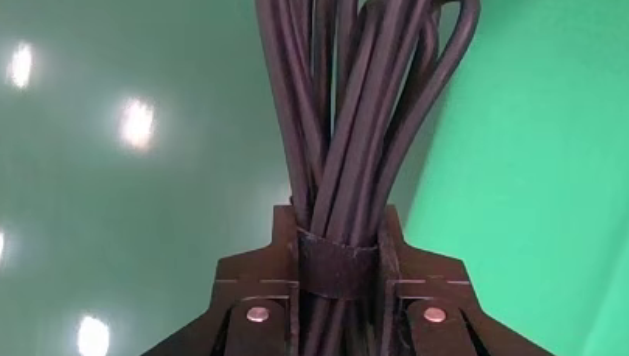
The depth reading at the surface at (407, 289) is 5 inches.
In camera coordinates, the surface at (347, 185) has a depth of 6 inches.
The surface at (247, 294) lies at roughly 5 inches from the camera.
